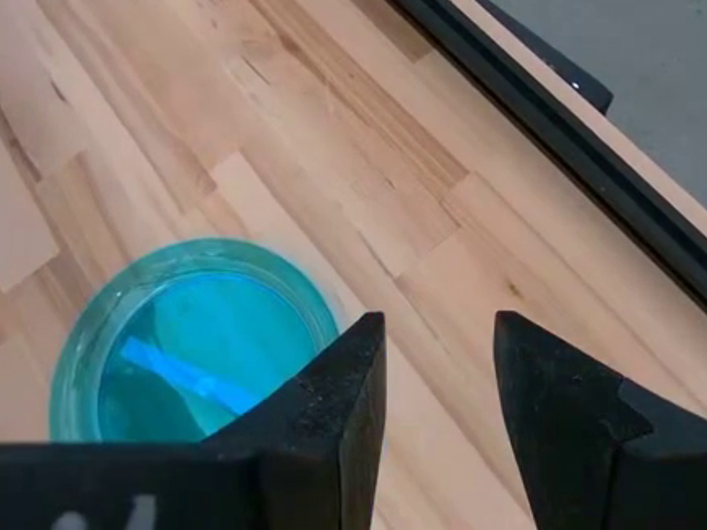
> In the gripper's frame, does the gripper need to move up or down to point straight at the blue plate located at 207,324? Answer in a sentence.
To aim directly at the blue plate located at 207,324, the end effector must shift, in its own frame, down.
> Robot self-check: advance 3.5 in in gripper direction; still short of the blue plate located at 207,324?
Yes.
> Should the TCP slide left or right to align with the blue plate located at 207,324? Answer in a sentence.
For alignment with the blue plate located at 207,324, the direction of travel is left.
